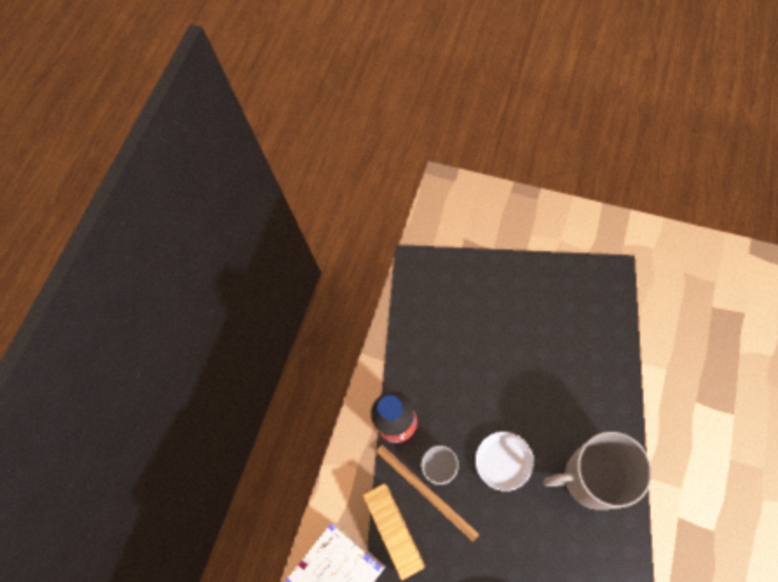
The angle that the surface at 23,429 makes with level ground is 90°.
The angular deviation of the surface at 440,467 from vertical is 90°.
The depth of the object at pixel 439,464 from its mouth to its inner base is 34 mm.
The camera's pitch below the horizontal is 67°.
